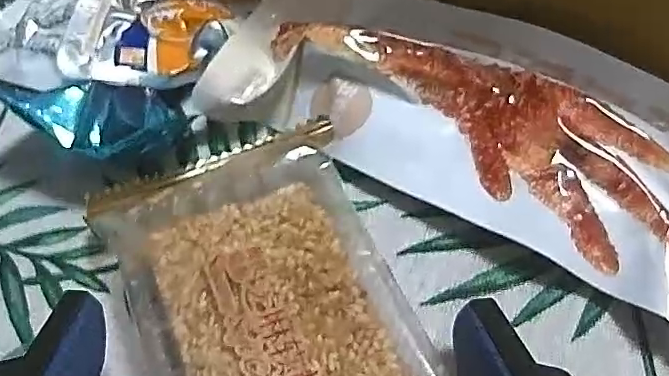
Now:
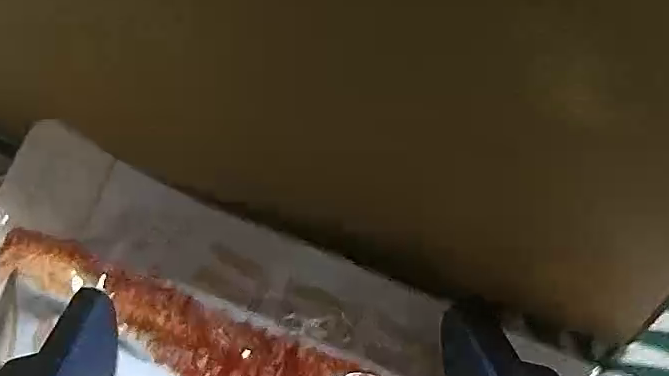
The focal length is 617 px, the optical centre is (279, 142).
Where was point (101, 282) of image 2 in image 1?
[372, 47]
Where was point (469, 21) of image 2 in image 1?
out of view
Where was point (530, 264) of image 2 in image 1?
out of view
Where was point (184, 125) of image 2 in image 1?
out of view
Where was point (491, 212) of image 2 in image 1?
out of view
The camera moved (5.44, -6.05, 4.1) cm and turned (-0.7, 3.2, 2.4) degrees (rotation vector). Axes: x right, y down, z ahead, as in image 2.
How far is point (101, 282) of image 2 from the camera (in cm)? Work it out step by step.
Match in image 1: (372, 47)
Lens distortion: too large to triangulate
Depth ≈ 12.8 cm
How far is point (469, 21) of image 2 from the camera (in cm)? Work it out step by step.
Match in image 1: out of view, so can't triangulate
Depth ≈ 7.8 cm
